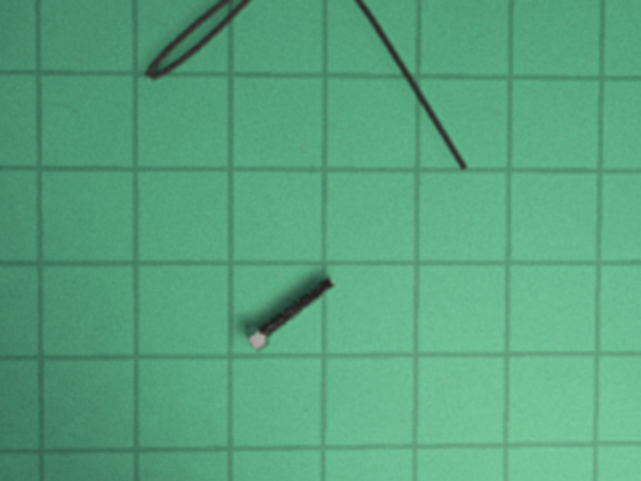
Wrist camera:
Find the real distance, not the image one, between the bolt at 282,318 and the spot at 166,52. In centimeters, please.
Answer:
16.3 centimeters
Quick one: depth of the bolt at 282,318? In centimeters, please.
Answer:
33.3 centimeters
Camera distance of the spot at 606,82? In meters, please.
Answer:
0.348 meters
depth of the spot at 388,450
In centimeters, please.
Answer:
35.4 centimeters
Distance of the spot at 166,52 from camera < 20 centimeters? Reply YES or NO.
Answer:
NO
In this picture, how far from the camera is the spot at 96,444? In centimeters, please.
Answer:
33.7 centimeters
